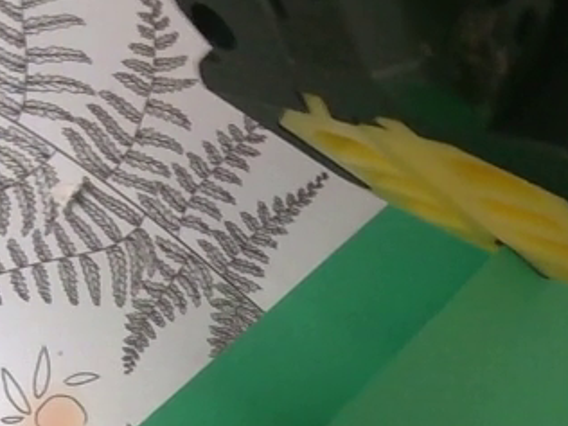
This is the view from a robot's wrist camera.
Comparing the spot at pixel (51, 389) with the spot at pixel (74, 13), the nearer to the camera is the spot at pixel (51, 389).
From the viewpoint of this photo, the spot at pixel (38, 182) is 156 millimetres away.
The distance from the camera to the spot at pixel (315, 302) is 151 millimetres.
The spot at pixel (135, 78) lies at roughly 165 millimetres from the camera.
From the viewpoint of this photo, the spot at pixel (290, 272) is 154 millimetres away.
Taking depth into account, the spot at pixel (135, 78) and the spot at pixel (290, 272) are 58 millimetres apart.
